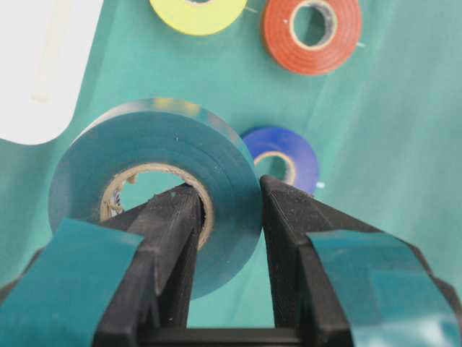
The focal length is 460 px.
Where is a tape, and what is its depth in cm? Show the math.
Position in the image: (299, 58)
Opposite edges: (263, 37), (359, 37)
Apparent size = 359 - 263 = 96 px
Actual size ≈ 7.4 cm
Depth = focal length * actual size / apparent size = 460 * 7.4 / 96 = 35.5 cm
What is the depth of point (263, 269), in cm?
40.9
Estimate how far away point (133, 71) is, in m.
0.358
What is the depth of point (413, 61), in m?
0.384
